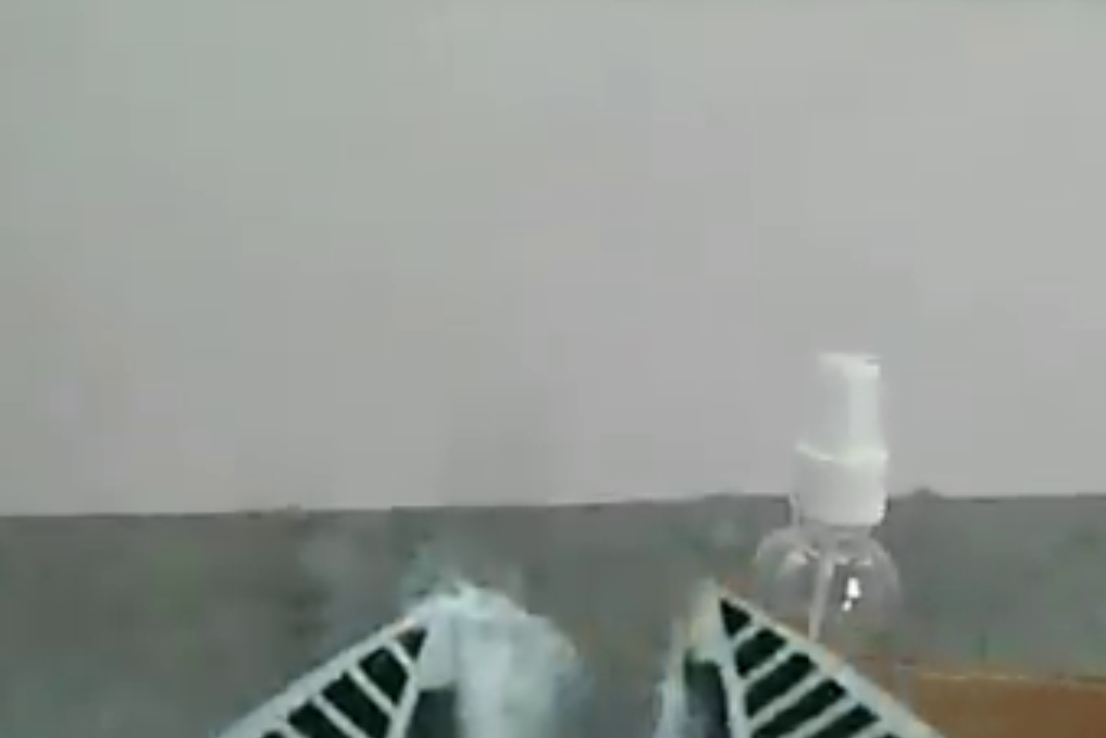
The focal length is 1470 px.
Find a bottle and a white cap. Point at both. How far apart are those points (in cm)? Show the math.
Bottle: at (820, 573), depth ≈ 37.2 cm
White cap: at (843, 458), depth ≈ 36.3 cm
Offset across the image ≈ 2.9 cm
Depth offset = 37.2 - 36.3 = 0.9 cm
Total distance = sqrt(offset across the image^2 + depth offset^2) = sqrt(2.9^2 + 0.9^2) = 3.0 cm
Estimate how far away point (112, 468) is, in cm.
59.0
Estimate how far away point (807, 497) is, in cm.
37.0
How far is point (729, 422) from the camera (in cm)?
61.0
